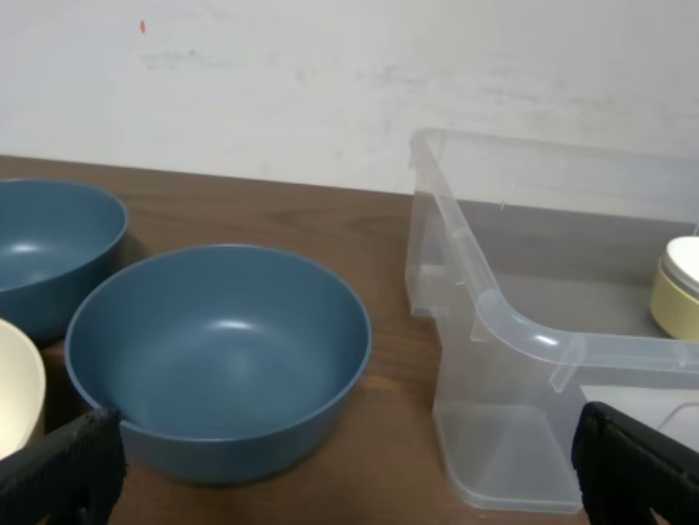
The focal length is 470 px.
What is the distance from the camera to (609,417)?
0.085m

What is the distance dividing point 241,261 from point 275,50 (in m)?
0.297

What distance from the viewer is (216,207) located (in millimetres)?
528

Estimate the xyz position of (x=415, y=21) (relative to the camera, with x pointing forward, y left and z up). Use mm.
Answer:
(511, -71, 261)

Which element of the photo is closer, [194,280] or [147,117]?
[194,280]

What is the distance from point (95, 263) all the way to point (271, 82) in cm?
32.3

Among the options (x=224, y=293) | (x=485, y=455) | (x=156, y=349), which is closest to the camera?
(x=485, y=455)

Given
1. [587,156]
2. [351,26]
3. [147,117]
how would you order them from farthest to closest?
[147,117] → [351,26] → [587,156]

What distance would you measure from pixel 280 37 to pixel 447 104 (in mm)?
206

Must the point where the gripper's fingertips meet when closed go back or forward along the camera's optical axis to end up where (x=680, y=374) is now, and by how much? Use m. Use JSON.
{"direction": "forward", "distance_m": 0.092}

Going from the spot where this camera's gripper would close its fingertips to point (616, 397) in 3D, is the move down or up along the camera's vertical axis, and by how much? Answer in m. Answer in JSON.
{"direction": "down", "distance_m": 0.022}

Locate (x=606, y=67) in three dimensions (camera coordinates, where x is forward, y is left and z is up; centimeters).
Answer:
(54.0, -29.2, 22.1)

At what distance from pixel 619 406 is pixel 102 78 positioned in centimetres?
58.9

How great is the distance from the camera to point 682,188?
1.409 ft

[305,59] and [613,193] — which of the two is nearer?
[613,193]

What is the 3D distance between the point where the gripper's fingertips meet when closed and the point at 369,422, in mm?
219

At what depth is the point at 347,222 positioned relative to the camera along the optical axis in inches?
21.10

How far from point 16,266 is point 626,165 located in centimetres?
53.1

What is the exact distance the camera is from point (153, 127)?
56.8 cm

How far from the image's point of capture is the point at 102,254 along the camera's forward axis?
1.026 feet

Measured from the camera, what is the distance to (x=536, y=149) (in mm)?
407

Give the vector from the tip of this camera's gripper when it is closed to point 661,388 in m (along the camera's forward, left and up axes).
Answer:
(0.097, -0.130, -0.017)

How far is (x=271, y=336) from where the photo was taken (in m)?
0.350

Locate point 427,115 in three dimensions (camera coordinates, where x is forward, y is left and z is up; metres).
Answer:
(0.566, -0.092, 0.174)

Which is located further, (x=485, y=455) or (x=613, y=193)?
(x=613, y=193)

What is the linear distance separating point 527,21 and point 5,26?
1.876ft

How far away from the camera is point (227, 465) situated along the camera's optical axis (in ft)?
0.710
